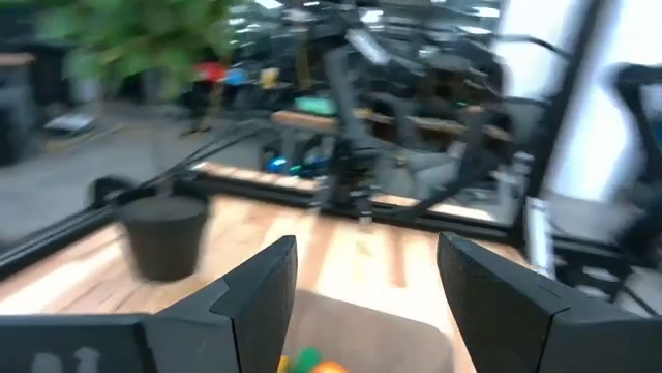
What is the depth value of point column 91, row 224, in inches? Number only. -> 21.1
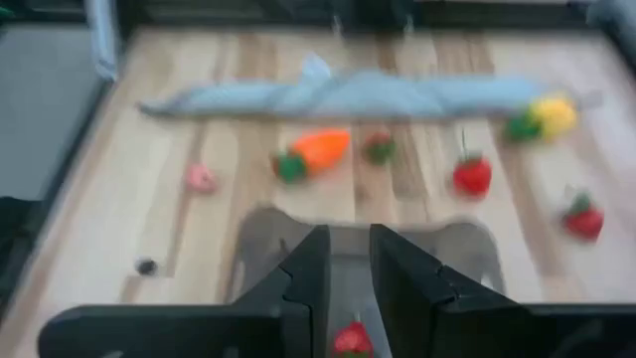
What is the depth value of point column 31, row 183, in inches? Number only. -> 13.9
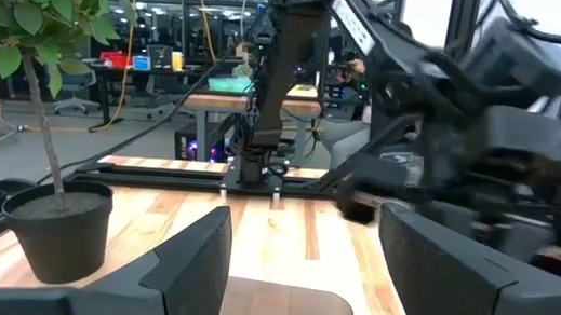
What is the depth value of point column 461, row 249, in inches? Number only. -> 2.9
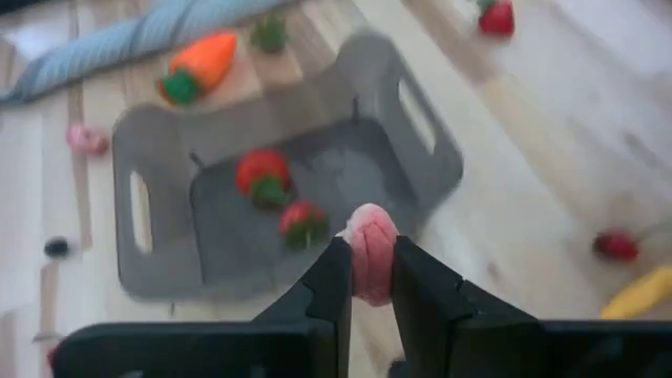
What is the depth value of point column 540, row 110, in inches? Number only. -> 11.3
